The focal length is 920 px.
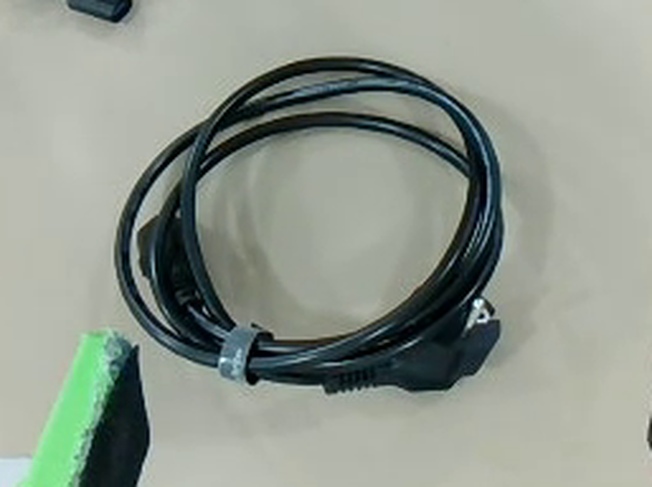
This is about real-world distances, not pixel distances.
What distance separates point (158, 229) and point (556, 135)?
6.81 inches

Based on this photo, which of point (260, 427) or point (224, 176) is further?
point (224, 176)

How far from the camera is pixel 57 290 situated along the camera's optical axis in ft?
1.364

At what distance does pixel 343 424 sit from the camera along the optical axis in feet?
1.214

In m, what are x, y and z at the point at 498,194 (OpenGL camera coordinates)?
(0.065, 0.018, -0.338)

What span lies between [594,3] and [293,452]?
0.775 feet

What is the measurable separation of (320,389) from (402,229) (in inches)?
2.96

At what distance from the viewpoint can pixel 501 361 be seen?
14.21 inches

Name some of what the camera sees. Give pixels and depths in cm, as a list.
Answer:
- chunky plug (440,358): 33.3 cm

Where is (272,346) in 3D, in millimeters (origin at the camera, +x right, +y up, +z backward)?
(-19, -38, -331)

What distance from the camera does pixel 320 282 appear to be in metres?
0.387

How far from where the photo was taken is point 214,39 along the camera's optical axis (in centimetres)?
42.8

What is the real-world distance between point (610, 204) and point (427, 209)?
3.03 inches

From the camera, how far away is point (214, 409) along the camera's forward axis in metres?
0.385

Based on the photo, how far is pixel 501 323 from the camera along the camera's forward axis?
0.332 meters

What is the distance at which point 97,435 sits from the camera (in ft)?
0.404
